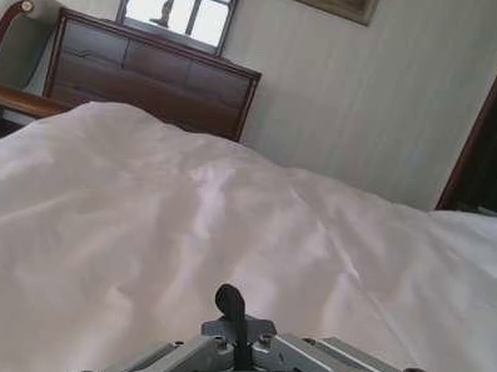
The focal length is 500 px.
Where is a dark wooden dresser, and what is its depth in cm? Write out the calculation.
Pixel: (195, 90)
Edges: (52, 52), (248, 109)
Span in pixels = sqrt((248 - 52)^2 + (109 - 52)^2) = 204 px
Real span: about 114.0 cm
Distance = focal length * real span / span in pixels = 500 * 114.0 / 204 = 279.4 cm
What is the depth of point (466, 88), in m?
3.343
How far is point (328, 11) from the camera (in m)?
3.173
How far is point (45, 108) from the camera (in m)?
1.382
